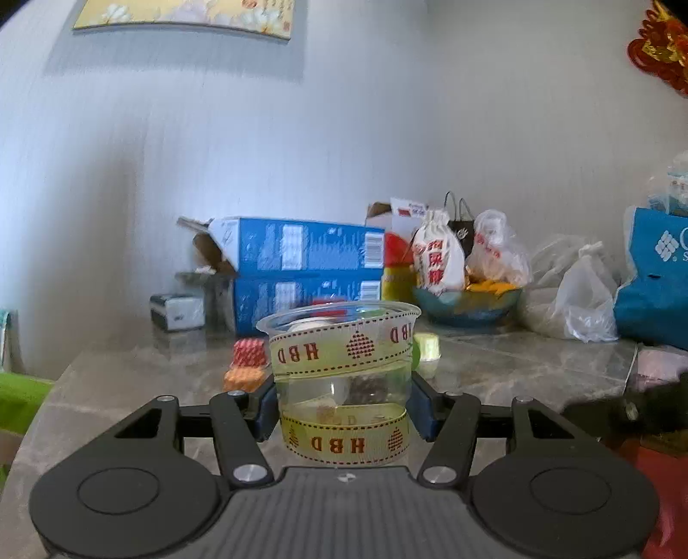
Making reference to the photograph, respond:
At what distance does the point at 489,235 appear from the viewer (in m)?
0.598

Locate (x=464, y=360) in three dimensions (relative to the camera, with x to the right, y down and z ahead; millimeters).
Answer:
(164, 78, 412)

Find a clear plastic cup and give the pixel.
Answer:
(342,378)

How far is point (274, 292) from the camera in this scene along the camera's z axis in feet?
1.854

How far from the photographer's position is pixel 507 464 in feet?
0.189

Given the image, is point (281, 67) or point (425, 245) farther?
point (281, 67)

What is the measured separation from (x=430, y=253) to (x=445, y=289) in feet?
0.269

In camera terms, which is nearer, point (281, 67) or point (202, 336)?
point (202, 336)

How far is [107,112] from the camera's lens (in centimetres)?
52.2

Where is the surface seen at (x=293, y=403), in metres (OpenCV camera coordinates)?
(-0.019, 0.038, 0.116)

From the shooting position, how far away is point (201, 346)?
1.553 ft

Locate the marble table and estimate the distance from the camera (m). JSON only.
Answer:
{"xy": [516, 370], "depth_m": 0.361}

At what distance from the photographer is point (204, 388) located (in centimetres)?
31.2

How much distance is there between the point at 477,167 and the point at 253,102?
2.588 feet

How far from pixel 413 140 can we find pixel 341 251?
707mm

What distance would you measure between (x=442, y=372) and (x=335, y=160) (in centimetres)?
74.7

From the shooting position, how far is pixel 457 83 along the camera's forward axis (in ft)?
3.285

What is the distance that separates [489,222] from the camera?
0.600m

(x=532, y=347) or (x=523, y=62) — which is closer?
(x=532, y=347)
